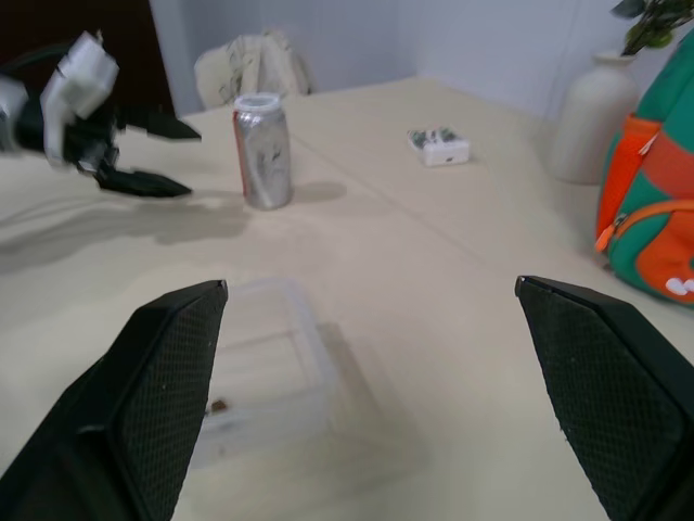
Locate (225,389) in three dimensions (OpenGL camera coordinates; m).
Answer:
(-0.076, -0.085, -0.278)

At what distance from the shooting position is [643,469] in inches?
2.41

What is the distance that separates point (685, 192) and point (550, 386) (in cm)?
32.2

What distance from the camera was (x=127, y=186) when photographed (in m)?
0.382

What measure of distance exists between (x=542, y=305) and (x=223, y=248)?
35.6 cm

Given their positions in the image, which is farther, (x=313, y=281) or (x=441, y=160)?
(x=441, y=160)

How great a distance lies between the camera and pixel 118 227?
1.434 ft

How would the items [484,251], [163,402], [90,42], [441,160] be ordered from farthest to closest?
[441,160]
[484,251]
[90,42]
[163,402]

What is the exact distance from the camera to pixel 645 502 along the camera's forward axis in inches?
2.40

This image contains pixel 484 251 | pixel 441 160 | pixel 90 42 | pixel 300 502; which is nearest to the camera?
pixel 300 502

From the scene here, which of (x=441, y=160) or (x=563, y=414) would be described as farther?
(x=441, y=160)

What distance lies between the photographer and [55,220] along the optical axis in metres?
0.445

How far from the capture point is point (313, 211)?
1.520ft

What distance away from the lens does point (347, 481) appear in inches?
9.15

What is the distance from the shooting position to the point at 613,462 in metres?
0.068

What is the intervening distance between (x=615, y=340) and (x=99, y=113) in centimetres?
39.2

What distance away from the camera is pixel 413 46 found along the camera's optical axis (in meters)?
0.894

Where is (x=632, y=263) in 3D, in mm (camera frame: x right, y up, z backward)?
(236, -4, -343)

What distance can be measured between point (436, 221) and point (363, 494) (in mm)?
287

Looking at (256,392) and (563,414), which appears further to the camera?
(256,392)

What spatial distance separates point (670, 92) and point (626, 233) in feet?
0.355

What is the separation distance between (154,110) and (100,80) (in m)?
0.091

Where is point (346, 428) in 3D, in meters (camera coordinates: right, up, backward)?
(0.003, -0.103, -0.258)
